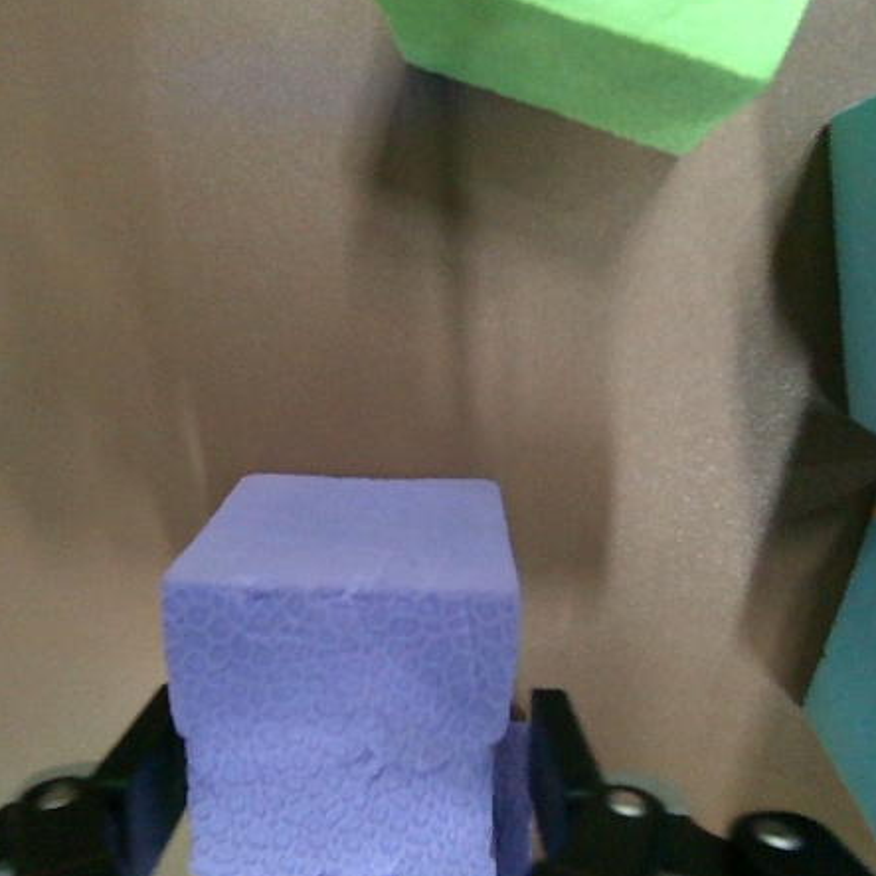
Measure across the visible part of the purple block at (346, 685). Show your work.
Real span: about 5.7 cm
Edge pixels: (168, 681), (512, 689)
Span in pixels = sqrt((512 - 168)^2 + (689 - 681)^2) = 344 px
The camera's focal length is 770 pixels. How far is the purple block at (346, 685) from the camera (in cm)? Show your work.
Depth = focal length * real span / span in pixels = 770 * 5.7 / 344 = 12.8 cm
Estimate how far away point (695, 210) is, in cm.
15.5
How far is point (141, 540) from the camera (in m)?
0.192
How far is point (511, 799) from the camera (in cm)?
15.0
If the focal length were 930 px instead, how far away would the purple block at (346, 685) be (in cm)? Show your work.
Depth = focal length * real span / span in pixels = 930 * 5.7 / 344 = 15.4 cm
